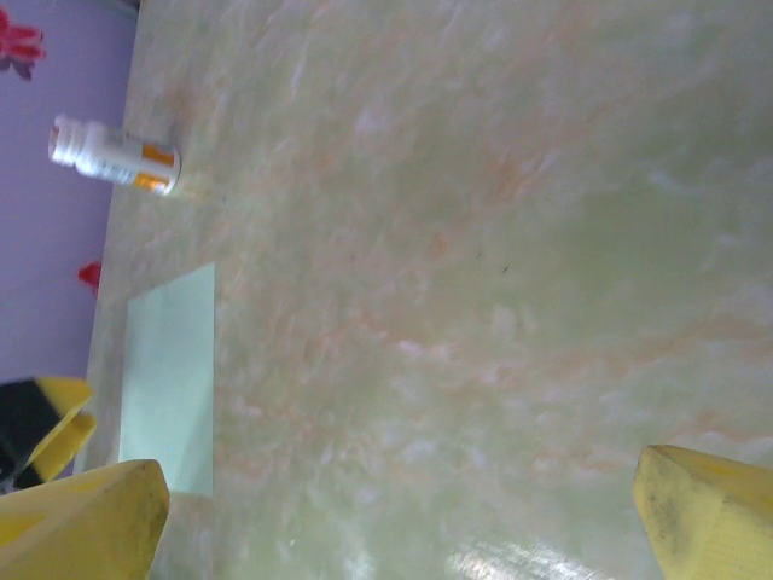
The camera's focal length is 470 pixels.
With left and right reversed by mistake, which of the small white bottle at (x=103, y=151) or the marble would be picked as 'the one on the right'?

The small white bottle.

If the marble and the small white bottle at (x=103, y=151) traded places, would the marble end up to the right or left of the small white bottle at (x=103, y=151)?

Left.

